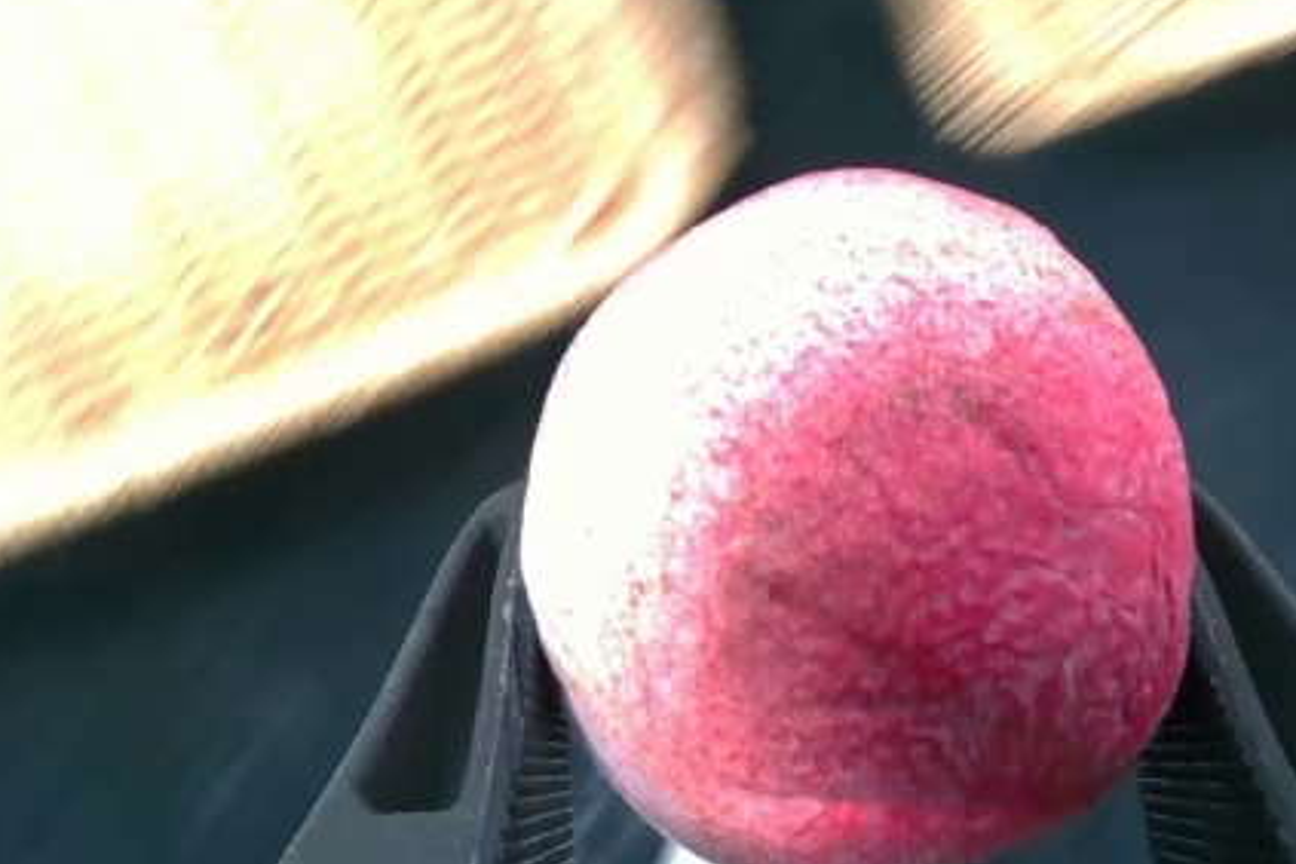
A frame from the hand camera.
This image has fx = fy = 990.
Before I do anything, I need to know how wide the pink-red peach is. No need to be exact.
Answer: around 6cm
What's the camera's distance to the pink-red peach? No need to be exact.
Answer: around 8cm
